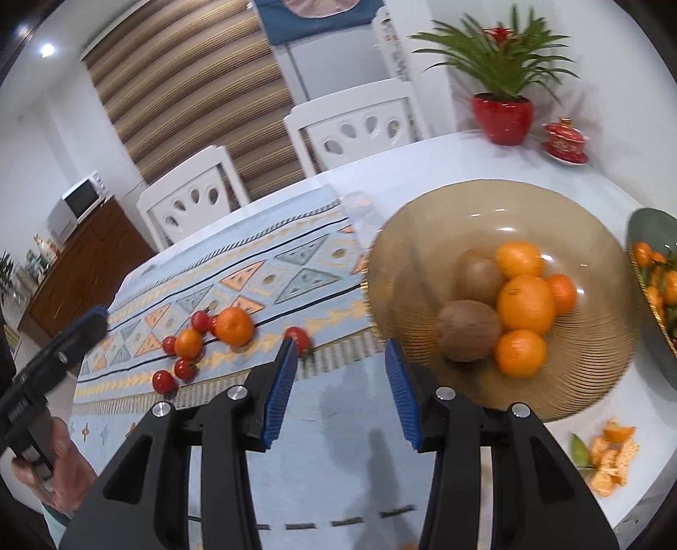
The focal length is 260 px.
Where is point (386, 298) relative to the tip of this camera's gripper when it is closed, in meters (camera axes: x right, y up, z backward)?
(0.043, 0.019, -0.109)

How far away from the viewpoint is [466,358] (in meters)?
0.184

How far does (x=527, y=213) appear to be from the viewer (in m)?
0.243

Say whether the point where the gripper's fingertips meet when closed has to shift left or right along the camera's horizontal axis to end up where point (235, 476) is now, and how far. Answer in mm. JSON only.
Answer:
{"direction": "left", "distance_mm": 25}

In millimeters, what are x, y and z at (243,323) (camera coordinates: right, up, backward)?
(-106, -50, -277)

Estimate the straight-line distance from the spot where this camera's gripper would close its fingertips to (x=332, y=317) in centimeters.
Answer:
14.7

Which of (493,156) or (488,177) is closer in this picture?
(488,177)

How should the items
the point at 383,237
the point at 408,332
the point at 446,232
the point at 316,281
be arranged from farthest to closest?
the point at 316,281, the point at 446,232, the point at 383,237, the point at 408,332

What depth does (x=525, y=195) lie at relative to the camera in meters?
0.240

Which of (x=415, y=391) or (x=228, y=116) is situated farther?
(x=228, y=116)

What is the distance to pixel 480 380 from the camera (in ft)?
0.603

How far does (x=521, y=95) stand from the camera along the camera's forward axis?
1.257 feet

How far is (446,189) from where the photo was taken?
0.273 m

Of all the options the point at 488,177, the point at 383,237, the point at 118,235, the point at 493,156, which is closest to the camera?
the point at 383,237

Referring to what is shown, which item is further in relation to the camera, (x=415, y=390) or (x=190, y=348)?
(x=190, y=348)

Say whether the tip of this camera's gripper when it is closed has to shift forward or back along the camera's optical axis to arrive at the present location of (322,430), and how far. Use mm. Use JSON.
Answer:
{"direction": "forward", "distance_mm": 66}

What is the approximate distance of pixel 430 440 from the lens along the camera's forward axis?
6.3 cm

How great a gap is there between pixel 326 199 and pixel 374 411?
1.236 feet

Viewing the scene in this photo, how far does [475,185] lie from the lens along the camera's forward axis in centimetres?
26.6

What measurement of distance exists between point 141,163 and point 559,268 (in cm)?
223.4

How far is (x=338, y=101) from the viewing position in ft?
1.859

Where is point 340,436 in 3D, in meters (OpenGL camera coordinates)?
(0.002, -0.129, -0.188)

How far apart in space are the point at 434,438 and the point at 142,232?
2316mm

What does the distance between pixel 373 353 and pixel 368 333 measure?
0.023m

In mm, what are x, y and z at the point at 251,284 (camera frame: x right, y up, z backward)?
(-121, -6, -353)

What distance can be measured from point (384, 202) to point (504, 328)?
0.956 ft

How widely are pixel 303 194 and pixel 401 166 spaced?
213 mm
